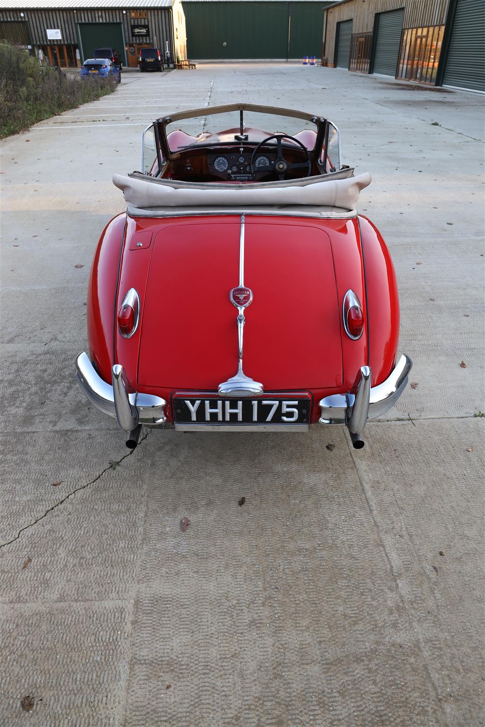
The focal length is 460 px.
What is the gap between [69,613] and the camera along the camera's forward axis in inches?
73.6

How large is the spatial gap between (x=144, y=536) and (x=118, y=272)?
134 cm

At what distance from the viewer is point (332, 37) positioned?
35344 mm

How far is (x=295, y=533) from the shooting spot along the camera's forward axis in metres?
2.19

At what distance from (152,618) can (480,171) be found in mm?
8540

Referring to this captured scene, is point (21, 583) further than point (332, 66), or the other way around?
point (332, 66)

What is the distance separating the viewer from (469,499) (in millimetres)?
2338

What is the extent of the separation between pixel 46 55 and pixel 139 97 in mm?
27165

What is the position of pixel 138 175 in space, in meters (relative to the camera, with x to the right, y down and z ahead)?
(-0.66, -1.20, 2.93)

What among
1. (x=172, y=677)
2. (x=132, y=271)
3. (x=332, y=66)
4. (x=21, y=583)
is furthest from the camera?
(x=332, y=66)

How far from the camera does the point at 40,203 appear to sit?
661cm

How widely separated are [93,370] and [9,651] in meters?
1.22

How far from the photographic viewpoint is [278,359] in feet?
6.93

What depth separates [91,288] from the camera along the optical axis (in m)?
2.53

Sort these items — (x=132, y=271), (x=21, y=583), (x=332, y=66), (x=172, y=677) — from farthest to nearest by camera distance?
(x=332, y=66)
(x=132, y=271)
(x=21, y=583)
(x=172, y=677)

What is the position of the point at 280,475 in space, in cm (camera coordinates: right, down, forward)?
(21, 61, 249)

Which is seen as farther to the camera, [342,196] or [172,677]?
[342,196]

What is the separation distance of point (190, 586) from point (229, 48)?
57.7 metres

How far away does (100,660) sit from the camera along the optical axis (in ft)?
5.65

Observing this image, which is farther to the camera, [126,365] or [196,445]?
[196,445]

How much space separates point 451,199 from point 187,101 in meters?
13.5

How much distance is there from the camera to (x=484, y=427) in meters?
2.79

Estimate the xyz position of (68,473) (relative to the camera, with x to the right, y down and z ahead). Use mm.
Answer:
(-941, 597, 2500)
